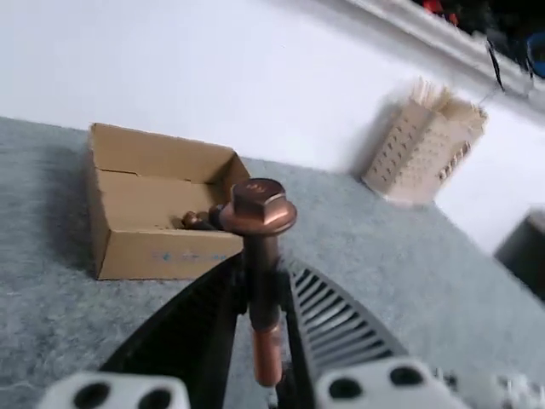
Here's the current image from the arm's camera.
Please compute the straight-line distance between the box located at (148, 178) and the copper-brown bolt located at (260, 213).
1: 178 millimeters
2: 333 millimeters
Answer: 2
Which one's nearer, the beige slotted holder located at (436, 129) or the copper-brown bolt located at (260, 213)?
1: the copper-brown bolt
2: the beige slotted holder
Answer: 1
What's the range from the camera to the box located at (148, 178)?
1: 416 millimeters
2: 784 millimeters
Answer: 1
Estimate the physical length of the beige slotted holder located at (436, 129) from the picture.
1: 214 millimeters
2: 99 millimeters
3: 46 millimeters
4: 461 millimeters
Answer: 1
